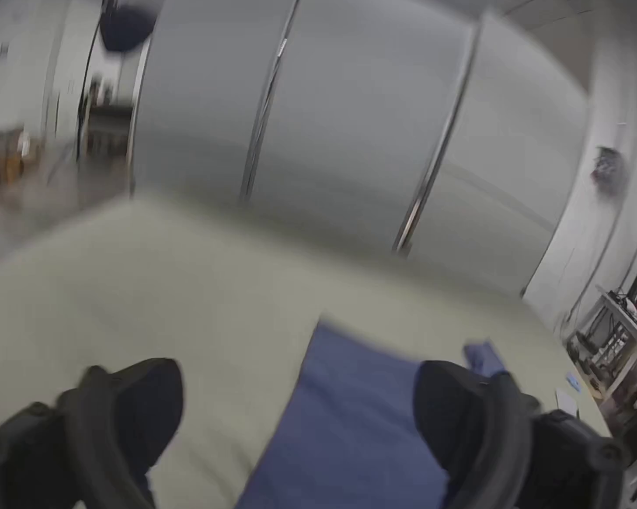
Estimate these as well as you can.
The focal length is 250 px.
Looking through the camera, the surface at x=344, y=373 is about 462 mm away.
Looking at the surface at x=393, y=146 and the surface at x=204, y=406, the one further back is the surface at x=393, y=146.
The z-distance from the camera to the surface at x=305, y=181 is 1398 mm.
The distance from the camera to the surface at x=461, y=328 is 737 mm.
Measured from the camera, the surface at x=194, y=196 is 980 mm away.
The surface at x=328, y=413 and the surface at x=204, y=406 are 207 mm apart.
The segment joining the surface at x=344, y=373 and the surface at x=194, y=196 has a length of 933 mm.
